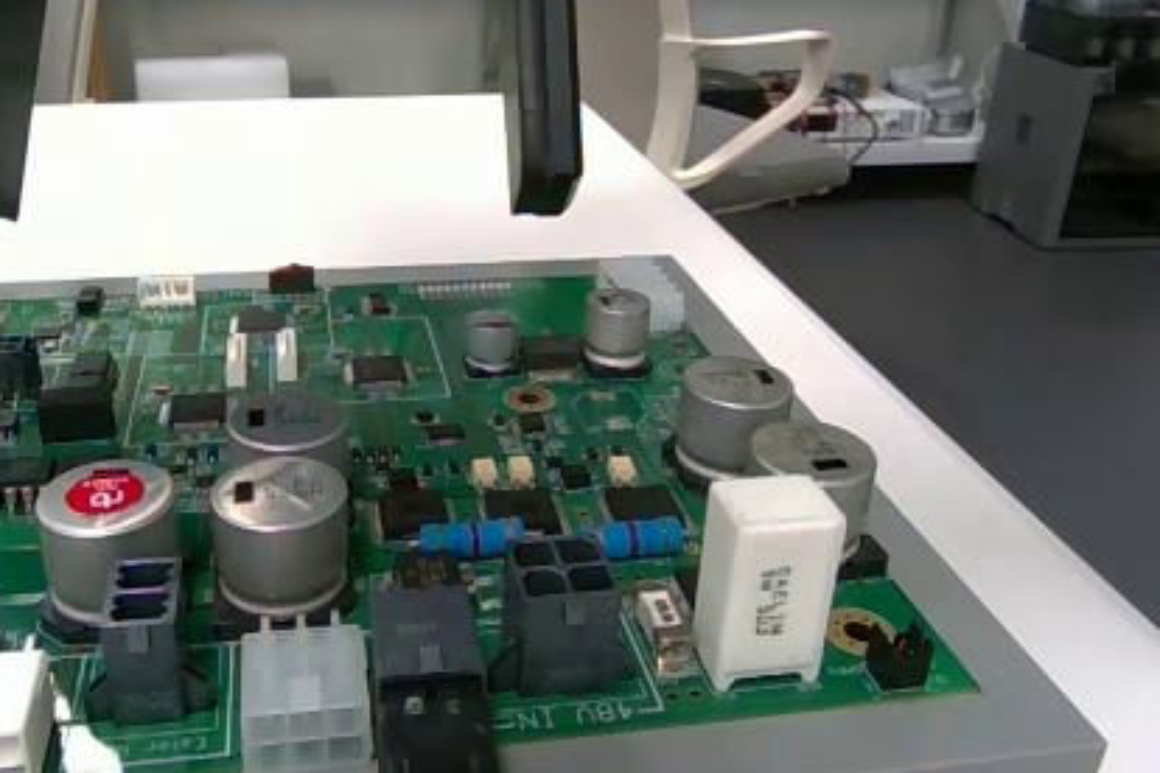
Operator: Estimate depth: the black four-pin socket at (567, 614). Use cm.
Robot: Somewhere near 12.8 cm.
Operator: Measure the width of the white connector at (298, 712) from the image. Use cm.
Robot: Looks like 1.4 cm.
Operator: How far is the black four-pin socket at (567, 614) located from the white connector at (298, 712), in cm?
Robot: The distance is about 3.2 cm.
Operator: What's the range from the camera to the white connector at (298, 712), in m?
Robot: Looks like 0.120 m.
